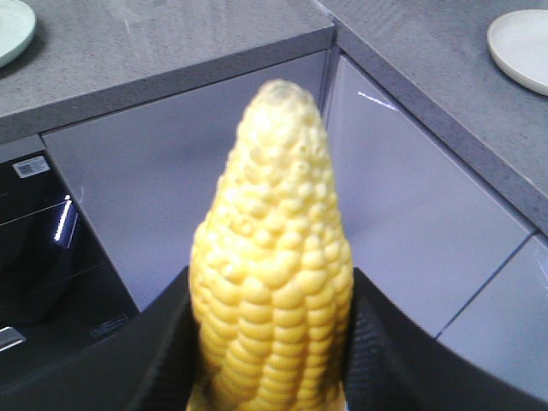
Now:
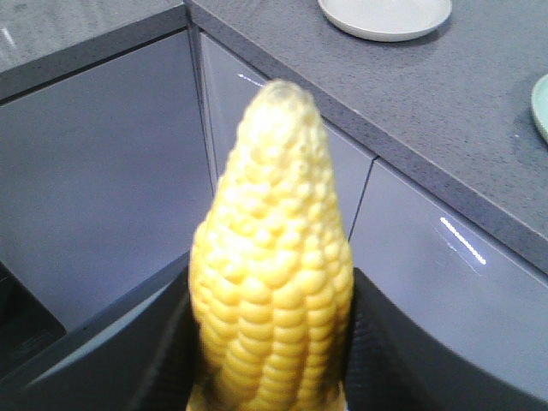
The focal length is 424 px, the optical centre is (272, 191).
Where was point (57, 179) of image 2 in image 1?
[172, 181]
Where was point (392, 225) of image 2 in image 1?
[535, 311]
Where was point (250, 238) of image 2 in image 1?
moved
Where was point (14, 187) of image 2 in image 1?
[132, 184]
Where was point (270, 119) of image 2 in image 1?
moved
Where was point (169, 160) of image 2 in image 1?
hidden
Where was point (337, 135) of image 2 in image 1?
[490, 198]
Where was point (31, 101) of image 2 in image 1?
[168, 106]
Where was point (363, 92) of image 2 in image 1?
[538, 158]
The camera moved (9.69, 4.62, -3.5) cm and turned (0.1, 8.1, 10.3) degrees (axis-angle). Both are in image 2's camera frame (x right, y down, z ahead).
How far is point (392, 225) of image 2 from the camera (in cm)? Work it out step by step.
Match in image 1: (535, 311)
Lens distortion: small
Without the rotation = (535, 311) rotated by (-0.1, -8.1, -10.3) degrees = (474, 263)
Shift in x = 474 - 392 = 82 px
Pixels from centre = 474 - 272 = 202 px
Depth = (focal length * move right - pixels from centre * move ahead) / shift = (424 * 9.69 - 202 * (-3.5)) / 82 = (4108.56 - (-707)) / 82 = 4815.56 / 82 = 58.7 cm
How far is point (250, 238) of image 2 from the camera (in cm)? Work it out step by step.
Match in image 1: it moved, so can't triangulate
Depth: about 8.6 cm
